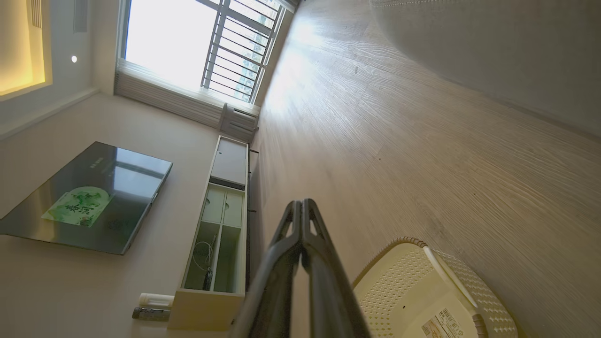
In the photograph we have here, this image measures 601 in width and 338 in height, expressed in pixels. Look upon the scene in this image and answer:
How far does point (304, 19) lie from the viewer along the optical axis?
242.1cm

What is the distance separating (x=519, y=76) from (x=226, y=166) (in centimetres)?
224.8

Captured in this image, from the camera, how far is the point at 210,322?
1.318 metres

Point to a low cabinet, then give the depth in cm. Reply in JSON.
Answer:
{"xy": [220, 230], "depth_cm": 159.7}

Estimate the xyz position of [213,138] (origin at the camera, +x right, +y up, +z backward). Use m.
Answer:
(-1.291, 0.449, -3.493)

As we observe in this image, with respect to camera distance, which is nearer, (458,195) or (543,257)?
(543,257)

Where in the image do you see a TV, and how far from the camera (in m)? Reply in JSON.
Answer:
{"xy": [89, 197], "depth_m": 1.780}

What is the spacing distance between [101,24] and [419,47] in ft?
14.219

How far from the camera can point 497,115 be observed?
0.456 meters

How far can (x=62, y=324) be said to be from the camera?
1126 millimetres

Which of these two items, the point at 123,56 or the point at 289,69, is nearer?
the point at 289,69

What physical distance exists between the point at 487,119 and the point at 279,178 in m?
1.420

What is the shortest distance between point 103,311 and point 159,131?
2.367m

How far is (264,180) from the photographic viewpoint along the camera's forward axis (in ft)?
7.171

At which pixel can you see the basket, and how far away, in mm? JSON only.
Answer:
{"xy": [422, 291], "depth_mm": 430}

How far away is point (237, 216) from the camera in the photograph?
1.775 m

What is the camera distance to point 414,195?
1.965ft

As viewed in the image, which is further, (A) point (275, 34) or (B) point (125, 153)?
(A) point (275, 34)

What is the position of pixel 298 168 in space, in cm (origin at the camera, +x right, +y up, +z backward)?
(-0.8, -0.5, -145.4)

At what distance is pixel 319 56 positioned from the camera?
162.4 cm
